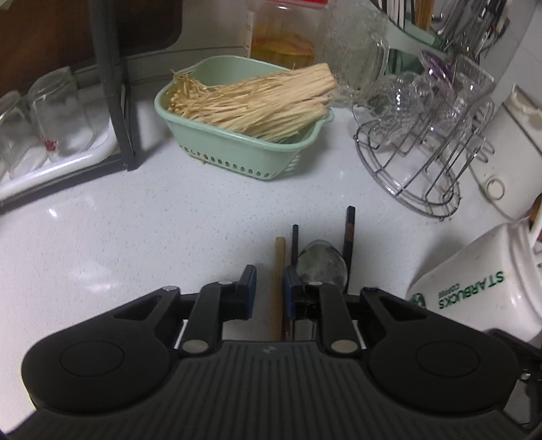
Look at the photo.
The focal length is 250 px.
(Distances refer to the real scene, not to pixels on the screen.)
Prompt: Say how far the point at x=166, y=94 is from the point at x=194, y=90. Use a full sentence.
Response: Measured point to point, the point at x=166, y=94 and the point at x=194, y=90 are 3.1 centimetres apart.

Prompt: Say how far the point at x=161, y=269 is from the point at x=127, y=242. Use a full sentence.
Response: Measured point to point, the point at x=161, y=269 and the point at x=127, y=242 are 3.7 centimetres apart.

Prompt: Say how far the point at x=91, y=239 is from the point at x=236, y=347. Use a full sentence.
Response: Measured point to point, the point at x=91, y=239 and the point at x=236, y=347 are 17.4 centimetres apart.

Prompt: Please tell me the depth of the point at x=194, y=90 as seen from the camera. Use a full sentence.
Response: The camera sees the point at x=194, y=90 at a depth of 20.7 centimetres.

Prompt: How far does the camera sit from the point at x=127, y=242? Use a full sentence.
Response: The estimated depth of the point at x=127, y=242 from the camera is 17.5 centimetres.

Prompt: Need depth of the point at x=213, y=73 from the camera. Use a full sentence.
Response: The point at x=213, y=73 lies at roughly 23.6 centimetres from the camera.

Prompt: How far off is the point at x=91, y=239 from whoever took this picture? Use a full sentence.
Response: The point at x=91, y=239 appears at a camera distance of 16.8 centimetres.

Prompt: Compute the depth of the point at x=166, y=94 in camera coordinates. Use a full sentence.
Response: In this image, the depth of the point at x=166, y=94 is roughly 18.5 centimetres.

